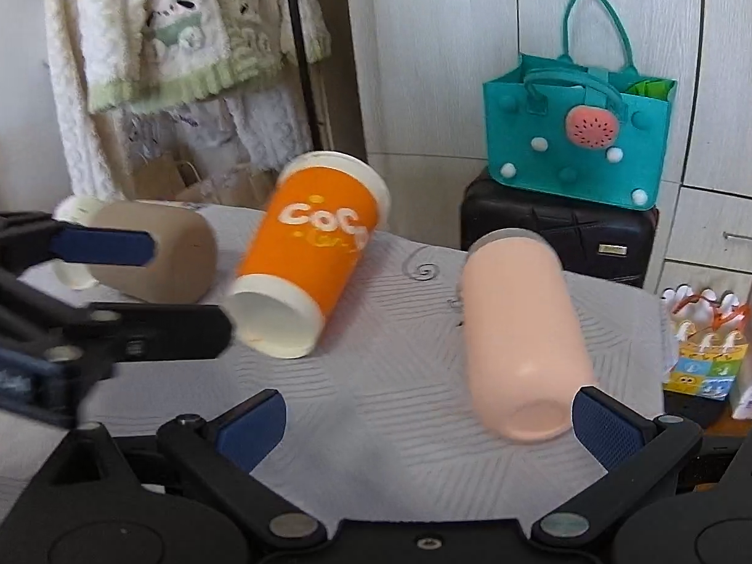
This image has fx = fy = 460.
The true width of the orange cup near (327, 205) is 2.6 inches.
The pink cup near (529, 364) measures 2.3 inches across.
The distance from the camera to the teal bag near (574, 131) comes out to 24.3 inches.
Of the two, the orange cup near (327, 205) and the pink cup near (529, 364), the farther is the orange cup.
